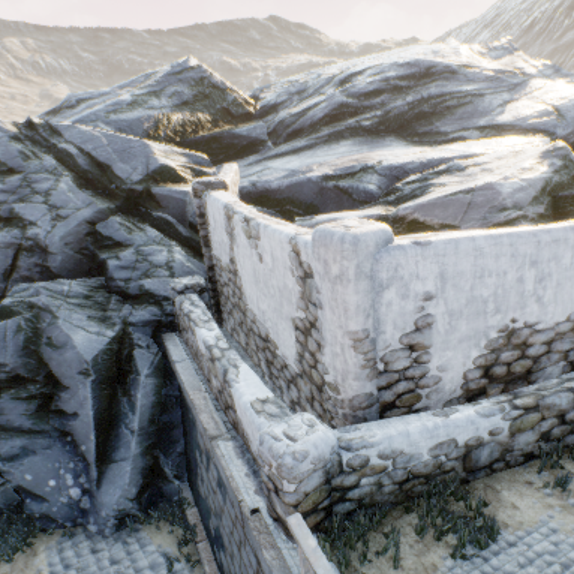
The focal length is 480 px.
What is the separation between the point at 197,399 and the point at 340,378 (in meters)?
3.66

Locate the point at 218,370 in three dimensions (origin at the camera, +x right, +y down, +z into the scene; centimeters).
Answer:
(-101, 130, 766)

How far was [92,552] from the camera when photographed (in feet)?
32.4

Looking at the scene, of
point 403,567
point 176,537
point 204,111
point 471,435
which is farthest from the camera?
point 204,111

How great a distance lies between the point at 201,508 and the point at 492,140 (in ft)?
43.5

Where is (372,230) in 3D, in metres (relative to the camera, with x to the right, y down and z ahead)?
(0.93, -0.61, 5.02)

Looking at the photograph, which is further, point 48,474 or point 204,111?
point 204,111

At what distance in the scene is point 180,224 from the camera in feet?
42.4

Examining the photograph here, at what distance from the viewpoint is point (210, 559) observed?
8.75 m

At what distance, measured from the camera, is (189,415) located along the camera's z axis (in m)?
10.2

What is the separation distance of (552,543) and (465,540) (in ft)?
3.10

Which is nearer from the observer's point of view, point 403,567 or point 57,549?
point 403,567

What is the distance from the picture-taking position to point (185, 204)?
41.8ft

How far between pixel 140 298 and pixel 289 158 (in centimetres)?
841

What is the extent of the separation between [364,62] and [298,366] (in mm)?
20121

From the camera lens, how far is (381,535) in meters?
5.16

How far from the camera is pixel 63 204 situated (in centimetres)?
1226

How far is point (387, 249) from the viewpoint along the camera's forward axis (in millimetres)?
5075

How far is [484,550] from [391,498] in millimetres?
1154

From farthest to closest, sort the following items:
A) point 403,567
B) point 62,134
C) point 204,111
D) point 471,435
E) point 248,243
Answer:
point 204,111 > point 62,134 > point 248,243 > point 471,435 > point 403,567

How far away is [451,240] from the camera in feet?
17.1

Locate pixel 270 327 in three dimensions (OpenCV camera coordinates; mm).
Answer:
(-210, 651, 7813)
